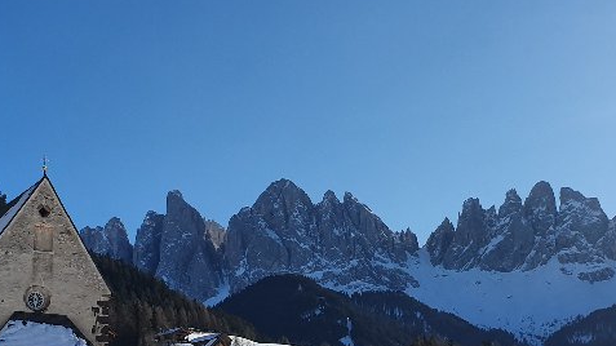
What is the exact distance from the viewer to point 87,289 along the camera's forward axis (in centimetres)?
4704

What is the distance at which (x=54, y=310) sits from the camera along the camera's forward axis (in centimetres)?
4621

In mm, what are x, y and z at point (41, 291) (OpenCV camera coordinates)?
(-12441, 5508, 46034)

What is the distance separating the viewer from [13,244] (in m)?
45.9

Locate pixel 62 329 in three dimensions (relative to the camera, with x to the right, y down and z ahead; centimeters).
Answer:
(-1113, 711, 4471)

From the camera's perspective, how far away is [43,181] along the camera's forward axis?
4758 cm

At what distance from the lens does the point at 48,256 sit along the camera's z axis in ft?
153

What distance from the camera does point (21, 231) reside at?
46247 millimetres

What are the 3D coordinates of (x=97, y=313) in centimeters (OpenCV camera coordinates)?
(-1003, 666, 4688)

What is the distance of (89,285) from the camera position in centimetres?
4719

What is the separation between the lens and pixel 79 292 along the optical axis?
4690 cm

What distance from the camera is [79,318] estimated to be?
46.7 metres
